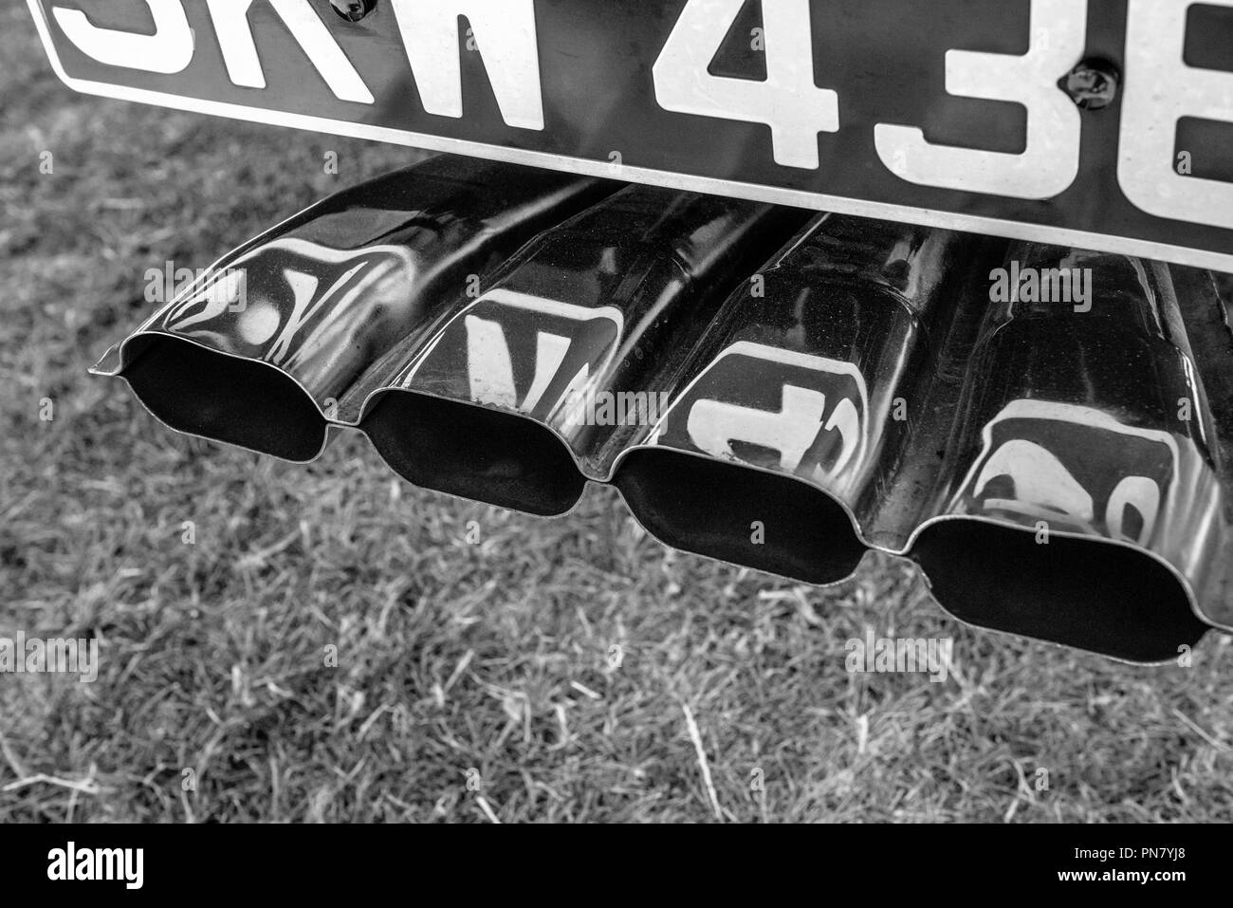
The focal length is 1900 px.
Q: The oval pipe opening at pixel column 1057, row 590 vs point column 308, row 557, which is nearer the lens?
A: The oval pipe opening at pixel column 1057, row 590.
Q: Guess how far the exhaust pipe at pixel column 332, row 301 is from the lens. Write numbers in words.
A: Twenty-five inches.
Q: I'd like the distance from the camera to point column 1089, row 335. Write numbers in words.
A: Twenty-three inches.
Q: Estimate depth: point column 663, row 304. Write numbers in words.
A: Twenty-four inches.
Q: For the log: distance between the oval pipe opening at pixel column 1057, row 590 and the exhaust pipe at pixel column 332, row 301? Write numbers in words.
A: Ten inches.
